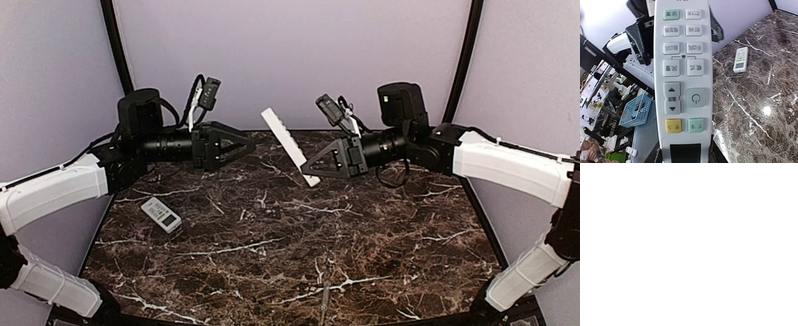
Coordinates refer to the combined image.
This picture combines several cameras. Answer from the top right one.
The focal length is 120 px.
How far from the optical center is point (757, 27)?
0.56 m

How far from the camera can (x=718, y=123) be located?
0.41 m

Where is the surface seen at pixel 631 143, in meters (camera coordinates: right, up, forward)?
(-0.387, -0.417, 0.696)

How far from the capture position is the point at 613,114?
274.1cm

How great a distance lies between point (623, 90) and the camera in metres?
1.26

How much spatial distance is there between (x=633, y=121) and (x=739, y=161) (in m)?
0.77

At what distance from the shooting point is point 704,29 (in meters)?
0.07

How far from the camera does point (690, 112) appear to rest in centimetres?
7.7

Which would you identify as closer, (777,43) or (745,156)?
(745,156)

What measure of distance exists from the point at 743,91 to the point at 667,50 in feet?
1.33

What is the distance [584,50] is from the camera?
608mm

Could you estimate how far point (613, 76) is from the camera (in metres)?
0.84

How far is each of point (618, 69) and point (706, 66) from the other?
2.559ft

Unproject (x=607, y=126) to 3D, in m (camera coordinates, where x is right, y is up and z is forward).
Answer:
(-1.794, -0.995, 2.168)

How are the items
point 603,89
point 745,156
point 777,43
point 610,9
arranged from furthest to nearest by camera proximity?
point 603,89
point 610,9
point 777,43
point 745,156

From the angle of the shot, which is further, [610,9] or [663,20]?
[610,9]

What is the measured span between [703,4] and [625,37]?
0.34 metres

